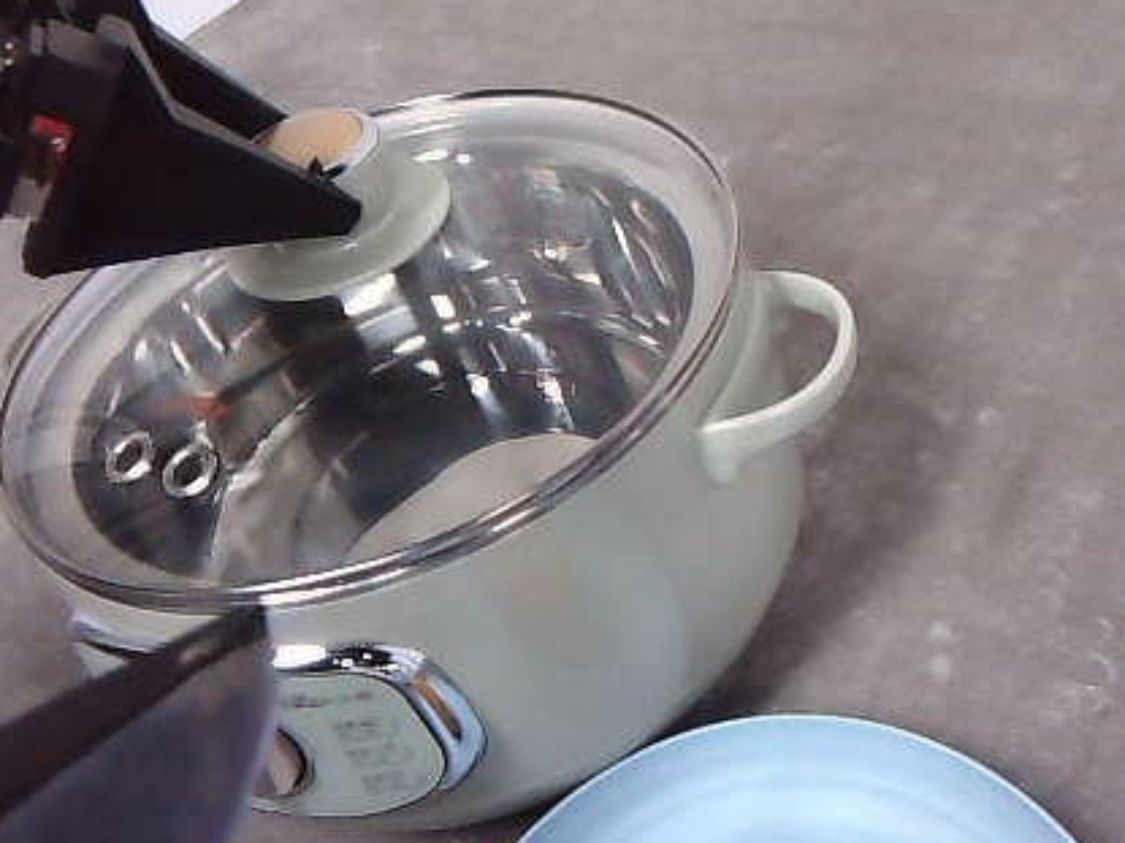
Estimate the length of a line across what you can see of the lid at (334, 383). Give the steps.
Actual size ≈ 22.4 cm
Opposite edges: (38, 550), (714, 170)
Size in pixels = √((714 - 38)² + (550 - 170)²) = 775 px
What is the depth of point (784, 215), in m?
0.61
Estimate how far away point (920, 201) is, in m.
0.59
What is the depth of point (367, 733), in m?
0.33
